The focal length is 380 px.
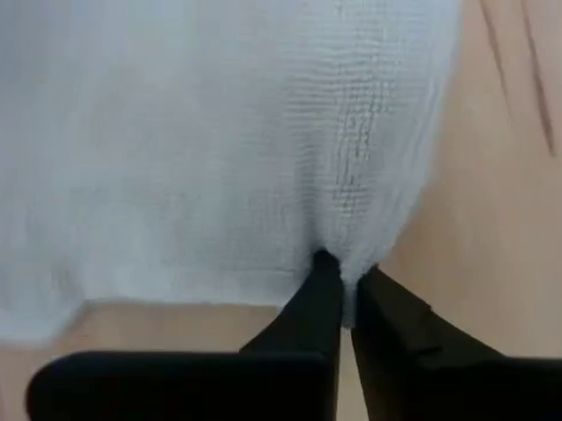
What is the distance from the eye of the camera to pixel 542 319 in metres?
0.107

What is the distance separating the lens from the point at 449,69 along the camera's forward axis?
10.7 centimetres

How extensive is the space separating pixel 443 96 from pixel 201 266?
8.7 cm

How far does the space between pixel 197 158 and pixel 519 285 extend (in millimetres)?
102

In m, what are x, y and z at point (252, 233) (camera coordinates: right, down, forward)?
(-0.008, 0.007, 0.112)

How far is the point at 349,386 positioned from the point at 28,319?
0.330 feet

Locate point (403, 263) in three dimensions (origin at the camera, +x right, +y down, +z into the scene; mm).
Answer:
(36, 16, 111)

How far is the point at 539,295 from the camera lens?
107 millimetres

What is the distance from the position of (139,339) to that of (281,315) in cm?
6.7

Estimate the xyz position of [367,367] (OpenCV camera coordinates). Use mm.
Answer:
(18, 33, 79)

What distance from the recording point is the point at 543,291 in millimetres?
107

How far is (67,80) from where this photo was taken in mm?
113

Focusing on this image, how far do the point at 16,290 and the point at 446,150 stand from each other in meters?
0.136

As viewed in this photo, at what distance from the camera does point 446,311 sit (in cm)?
11.0

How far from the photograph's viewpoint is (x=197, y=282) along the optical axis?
4.55 inches

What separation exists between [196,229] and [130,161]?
28 millimetres

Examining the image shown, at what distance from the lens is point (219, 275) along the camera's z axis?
11.5cm

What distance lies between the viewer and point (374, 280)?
0.284ft
